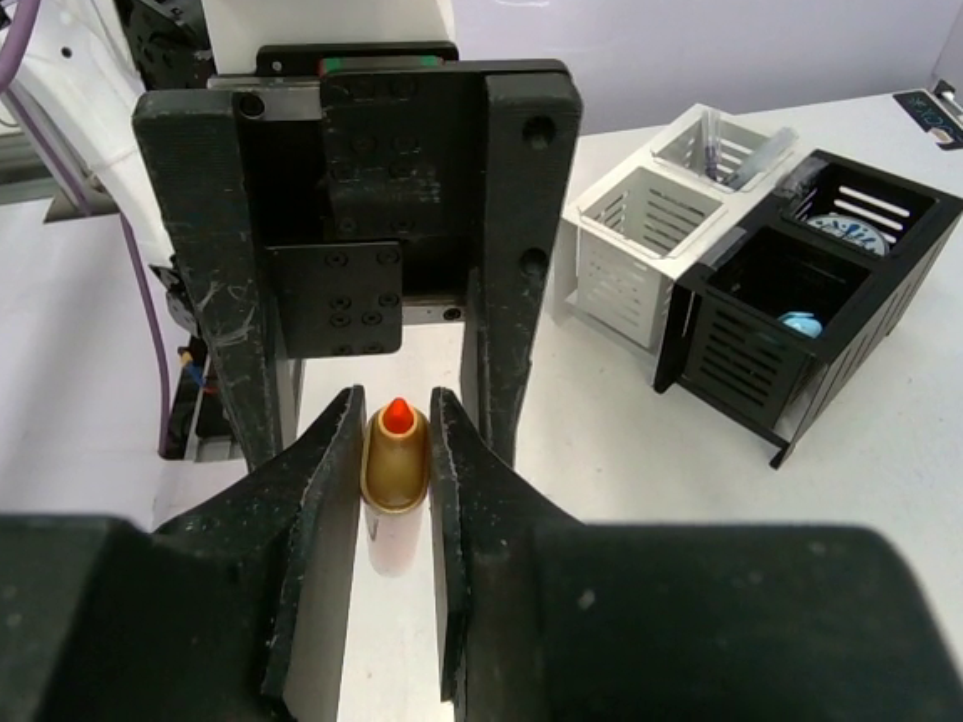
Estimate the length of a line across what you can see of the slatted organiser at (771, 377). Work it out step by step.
Physical size ≈ 20.9 cm
Edges: (706, 399), (891, 177)
Apparent size = √((891 − 706)² + (399 − 177)²) = 289 px
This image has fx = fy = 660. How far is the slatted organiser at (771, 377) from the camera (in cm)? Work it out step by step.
Depth = focal length × physical size ÷ apparent size = 660 × 20.9 ÷ 289 = 47.7 cm
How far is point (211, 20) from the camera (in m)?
0.152
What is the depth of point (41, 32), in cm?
40.7
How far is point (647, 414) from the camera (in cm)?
52.8
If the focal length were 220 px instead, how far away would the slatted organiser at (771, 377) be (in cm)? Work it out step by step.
Depth = focal length × physical size ÷ apparent size = 220 × 20.9 ÷ 289 = 15.9 cm
